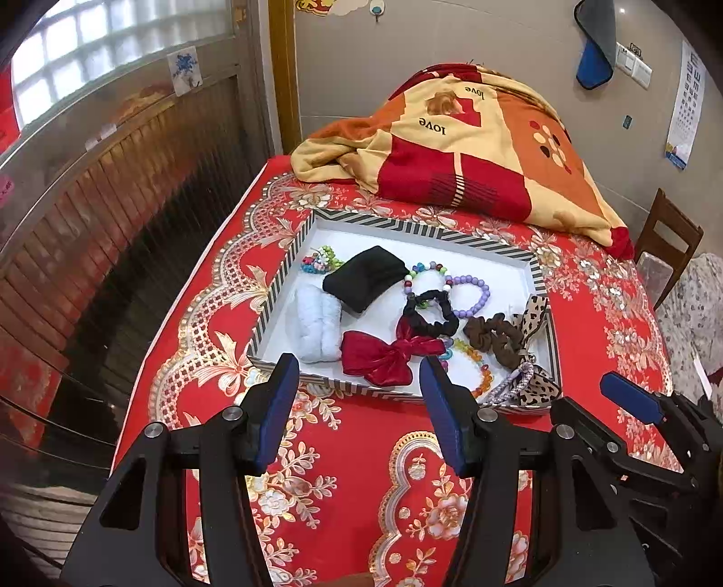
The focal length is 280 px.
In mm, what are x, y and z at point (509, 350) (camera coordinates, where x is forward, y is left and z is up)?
(267, -164, -59)

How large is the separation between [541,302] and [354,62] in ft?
2.407

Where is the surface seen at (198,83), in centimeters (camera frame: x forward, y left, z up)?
(32.6, 28.4, 37.9)

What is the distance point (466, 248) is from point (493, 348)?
0.156 meters

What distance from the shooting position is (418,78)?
526 millimetres

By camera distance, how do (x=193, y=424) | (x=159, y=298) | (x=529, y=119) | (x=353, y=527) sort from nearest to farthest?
(x=353, y=527)
(x=193, y=424)
(x=159, y=298)
(x=529, y=119)

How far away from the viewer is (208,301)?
0.320 m

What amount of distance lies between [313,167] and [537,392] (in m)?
0.488

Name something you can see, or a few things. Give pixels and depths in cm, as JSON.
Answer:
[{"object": "red tablecloth", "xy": [362, 452], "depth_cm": 23.0}, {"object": "striped-rim tray", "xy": [289, 267], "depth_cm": 32.4}]

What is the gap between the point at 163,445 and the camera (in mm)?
57

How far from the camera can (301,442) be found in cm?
23.3

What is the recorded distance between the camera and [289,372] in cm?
10.8

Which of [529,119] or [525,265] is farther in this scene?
[529,119]

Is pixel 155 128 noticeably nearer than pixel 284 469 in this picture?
No

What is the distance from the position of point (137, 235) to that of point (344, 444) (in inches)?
16.34

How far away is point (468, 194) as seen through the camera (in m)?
0.406

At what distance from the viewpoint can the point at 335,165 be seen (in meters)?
0.475

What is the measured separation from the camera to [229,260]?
361 mm
